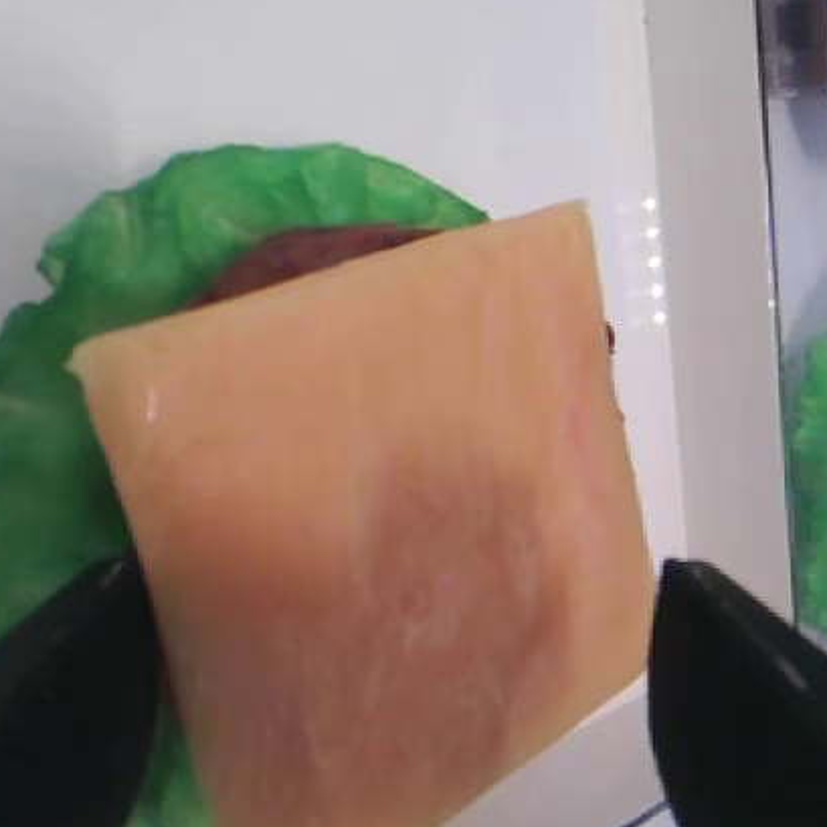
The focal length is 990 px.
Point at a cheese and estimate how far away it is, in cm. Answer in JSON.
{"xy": [379, 597], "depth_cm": 13.7}
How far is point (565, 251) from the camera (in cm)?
15.8
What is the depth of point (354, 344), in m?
0.135
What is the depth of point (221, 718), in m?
0.126
